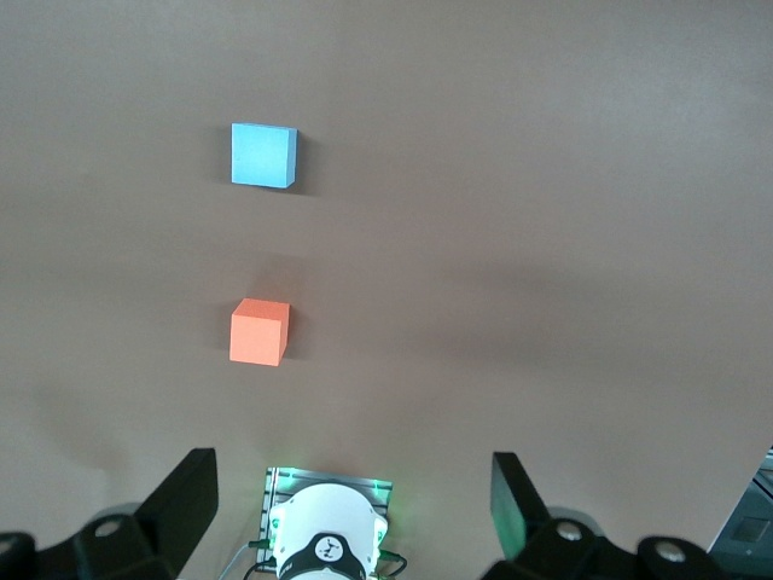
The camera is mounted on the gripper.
Operator: Before I do anything, I need to know how wide the orange block seen at [259, 320] is. Reply in plain English.
Robot: The orange block seen at [259, 320] measures 0.068m across.
Operator: Jaw opening for the blue block seen at [261, 148]? Reply in plain English.
Robot: The width of the blue block seen at [261, 148] is 0.066m.
Operator: Measure how far the orange block seen at [259, 320] and the blue block seen at [261, 148] are from each other. Reply in plain English.
Robot: A straight line from the orange block seen at [259, 320] to the blue block seen at [261, 148] would be 0.202m long.
